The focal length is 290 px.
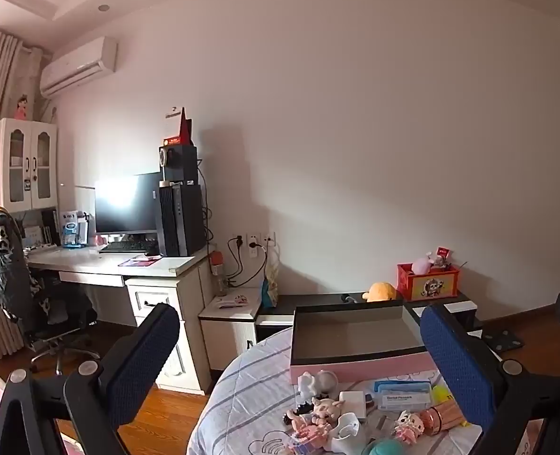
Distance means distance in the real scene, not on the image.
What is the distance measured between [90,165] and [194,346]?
1517mm

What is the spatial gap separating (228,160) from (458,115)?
1.48 m

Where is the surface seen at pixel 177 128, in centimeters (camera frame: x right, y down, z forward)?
(-55.3, -52.7, 143.2)

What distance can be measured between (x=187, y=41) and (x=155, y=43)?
27.6cm

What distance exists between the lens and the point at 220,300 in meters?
1.57

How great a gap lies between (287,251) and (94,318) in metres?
1.34

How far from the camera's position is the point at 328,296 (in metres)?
1.66

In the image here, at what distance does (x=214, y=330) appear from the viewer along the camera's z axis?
140.5cm

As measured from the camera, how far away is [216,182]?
170.5 centimetres

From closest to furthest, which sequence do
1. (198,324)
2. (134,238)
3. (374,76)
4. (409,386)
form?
(409,386)
(198,324)
(374,76)
(134,238)

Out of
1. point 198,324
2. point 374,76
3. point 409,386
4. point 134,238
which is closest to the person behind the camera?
point 409,386

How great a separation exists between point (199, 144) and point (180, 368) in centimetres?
128.4

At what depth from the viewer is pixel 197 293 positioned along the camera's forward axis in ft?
4.70

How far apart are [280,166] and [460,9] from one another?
1.81 metres

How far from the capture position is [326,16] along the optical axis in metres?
1.50

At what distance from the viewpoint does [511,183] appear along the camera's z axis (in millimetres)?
1480

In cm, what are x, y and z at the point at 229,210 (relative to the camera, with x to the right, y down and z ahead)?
(-30.1, -10.3, 171.5)

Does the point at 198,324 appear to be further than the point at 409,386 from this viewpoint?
Yes

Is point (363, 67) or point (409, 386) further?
point (363, 67)

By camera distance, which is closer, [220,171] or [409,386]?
[409,386]

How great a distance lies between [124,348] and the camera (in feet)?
0.27

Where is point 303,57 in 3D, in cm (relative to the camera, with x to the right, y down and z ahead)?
(13.2, -103.3, 155.8)

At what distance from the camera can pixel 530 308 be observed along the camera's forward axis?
1.55m
